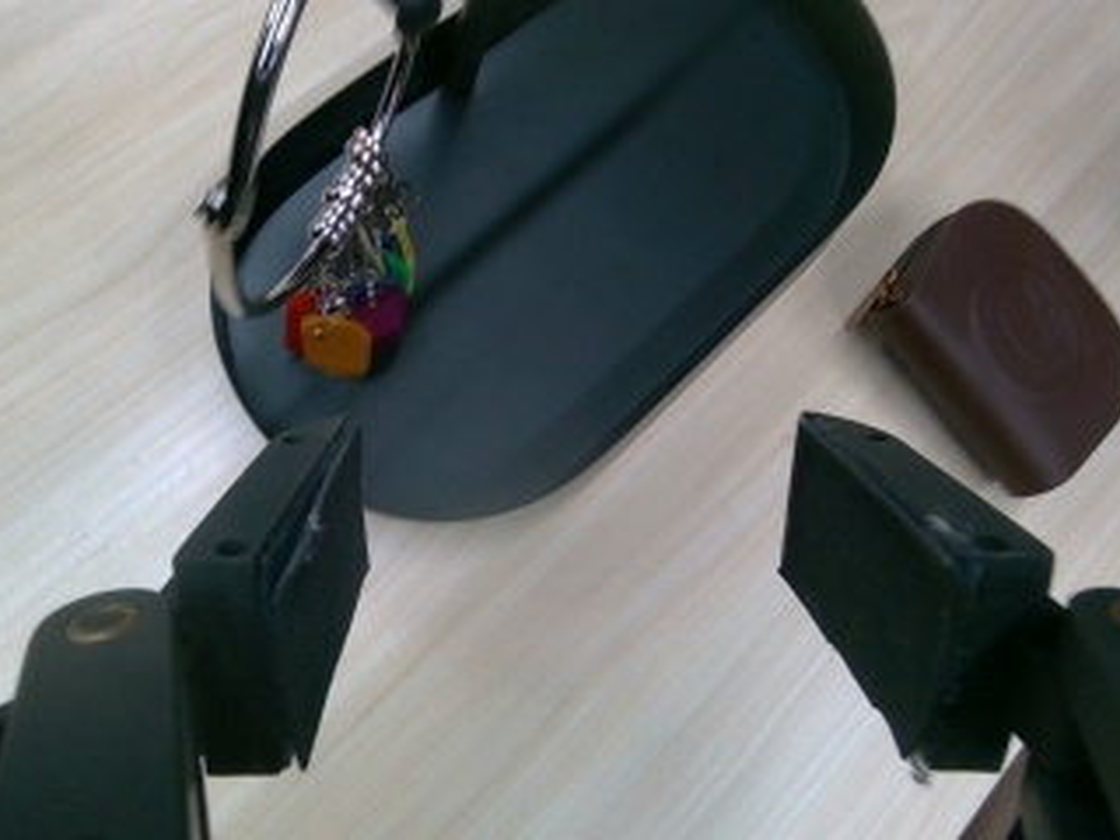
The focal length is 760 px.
The real-world width of the brown leather pouch is close to 106mm.
The estimated depth of the brown leather pouch from the camera is 287mm.
